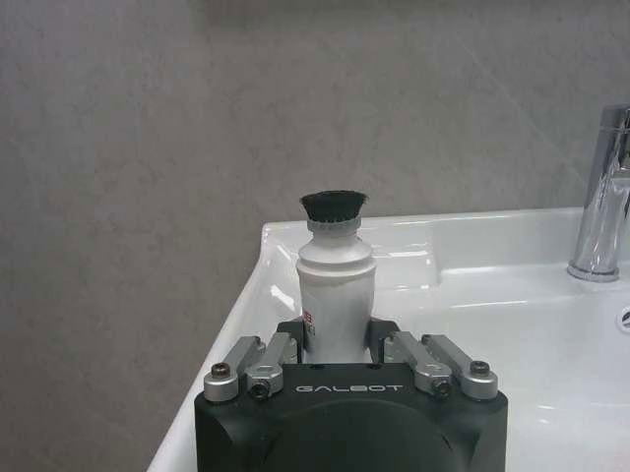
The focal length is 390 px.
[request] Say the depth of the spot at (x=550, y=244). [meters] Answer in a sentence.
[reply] The spot at (x=550, y=244) sits 0.482 meters from the camera.
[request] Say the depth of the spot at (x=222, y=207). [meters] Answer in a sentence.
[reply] The spot at (x=222, y=207) sits 0.508 meters from the camera.
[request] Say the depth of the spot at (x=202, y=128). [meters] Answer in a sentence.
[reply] The spot at (x=202, y=128) sits 0.481 meters from the camera.
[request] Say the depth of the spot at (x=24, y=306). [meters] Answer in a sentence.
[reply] The spot at (x=24, y=306) sits 0.553 meters from the camera.
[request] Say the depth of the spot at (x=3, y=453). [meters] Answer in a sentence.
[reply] The spot at (x=3, y=453) sits 0.628 meters from the camera.
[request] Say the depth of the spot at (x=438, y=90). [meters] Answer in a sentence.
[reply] The spot at (x=438, y=90) sits 0.465 meters from the camera.
